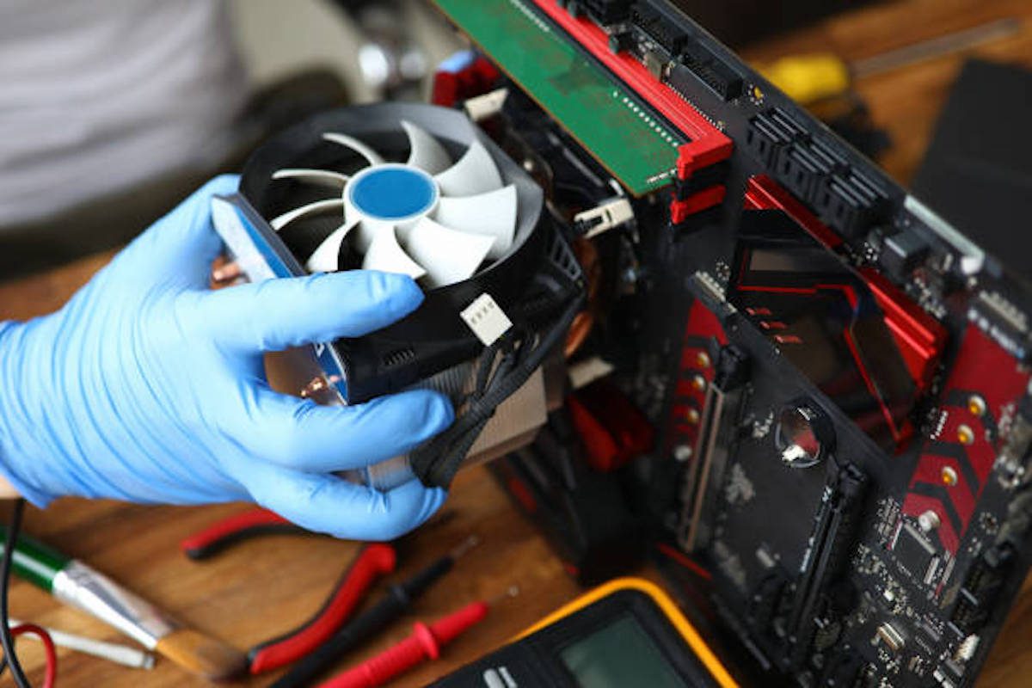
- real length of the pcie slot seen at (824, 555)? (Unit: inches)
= 2.9
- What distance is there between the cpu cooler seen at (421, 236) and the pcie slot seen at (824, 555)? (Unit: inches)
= 7.2
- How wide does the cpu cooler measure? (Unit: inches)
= 4.0
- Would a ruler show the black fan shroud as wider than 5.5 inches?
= No
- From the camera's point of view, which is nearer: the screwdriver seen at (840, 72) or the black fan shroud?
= black fan shroud
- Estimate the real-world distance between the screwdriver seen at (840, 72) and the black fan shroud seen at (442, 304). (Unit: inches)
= 14.5
